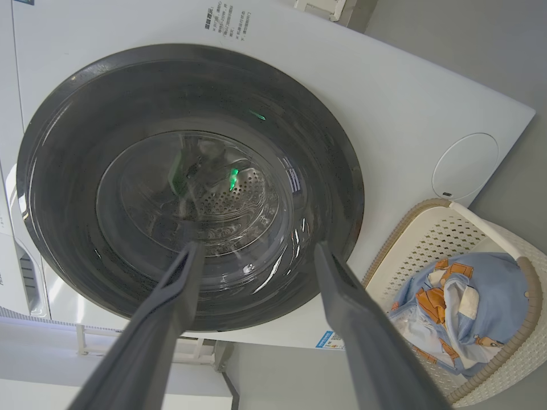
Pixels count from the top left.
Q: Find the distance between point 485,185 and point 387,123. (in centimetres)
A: It's about 24.6 centimetres.
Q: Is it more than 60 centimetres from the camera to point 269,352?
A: Yes.
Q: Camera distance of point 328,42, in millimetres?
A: I'd estimate 325 millimetres.
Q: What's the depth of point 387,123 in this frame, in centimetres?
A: It's 38.9 centimetres away.
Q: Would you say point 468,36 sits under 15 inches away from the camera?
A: No.
